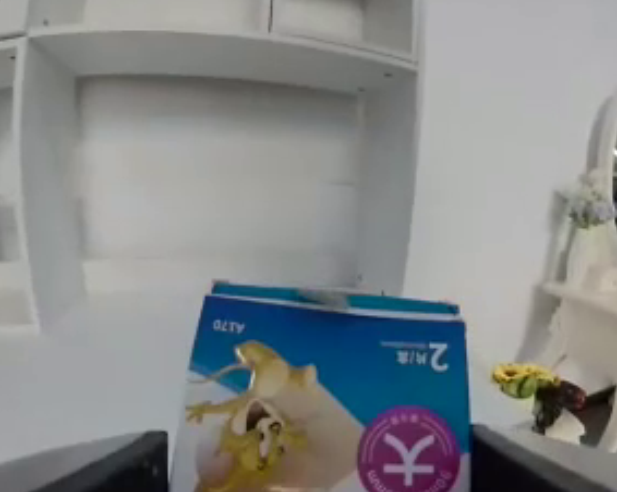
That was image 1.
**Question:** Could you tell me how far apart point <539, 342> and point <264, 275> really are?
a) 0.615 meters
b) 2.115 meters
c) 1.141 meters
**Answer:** c

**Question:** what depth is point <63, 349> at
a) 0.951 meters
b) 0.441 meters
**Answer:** b

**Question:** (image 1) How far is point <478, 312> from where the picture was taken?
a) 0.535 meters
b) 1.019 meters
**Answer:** b

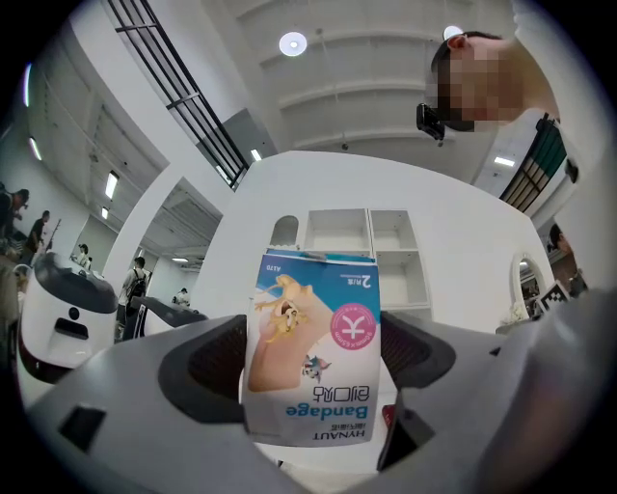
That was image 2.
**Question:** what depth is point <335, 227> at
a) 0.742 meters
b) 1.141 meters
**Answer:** b

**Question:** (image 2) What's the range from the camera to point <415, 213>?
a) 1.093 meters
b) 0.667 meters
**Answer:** a

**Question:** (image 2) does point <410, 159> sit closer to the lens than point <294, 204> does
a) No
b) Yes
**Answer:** a

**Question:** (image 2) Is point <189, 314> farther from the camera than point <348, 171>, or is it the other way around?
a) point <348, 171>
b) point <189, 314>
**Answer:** a

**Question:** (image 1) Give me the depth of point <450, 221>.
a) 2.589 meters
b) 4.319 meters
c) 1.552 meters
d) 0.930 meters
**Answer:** d

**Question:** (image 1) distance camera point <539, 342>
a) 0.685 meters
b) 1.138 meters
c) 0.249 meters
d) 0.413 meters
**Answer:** b

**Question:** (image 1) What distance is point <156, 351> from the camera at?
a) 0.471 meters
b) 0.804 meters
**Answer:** a

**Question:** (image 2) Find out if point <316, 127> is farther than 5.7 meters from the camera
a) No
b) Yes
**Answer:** a

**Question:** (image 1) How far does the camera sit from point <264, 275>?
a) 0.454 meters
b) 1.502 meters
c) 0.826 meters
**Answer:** c

